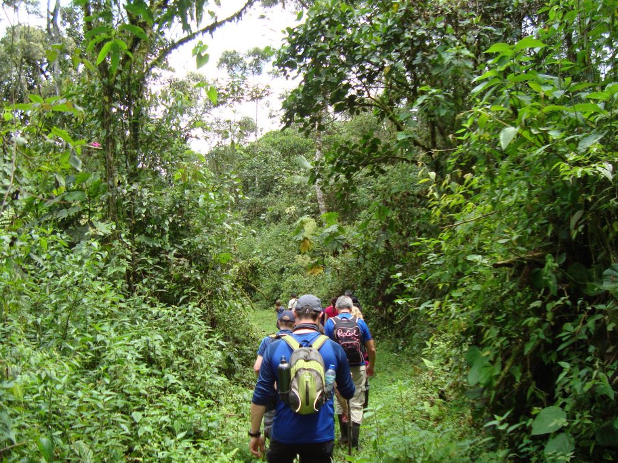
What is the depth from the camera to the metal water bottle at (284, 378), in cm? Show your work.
Edge pixels: (283, 357), (282, 401)
Real size across the line of sight ≈ 30.0 cm
Size in the image = sqrt((283 - 282)^2 + (401 - 357)^2) = 44 px
Focal length ≈ 520 px
Depth = focal length * real size / size in the image = 520 * 30.0 / 44 = 354.5 cm
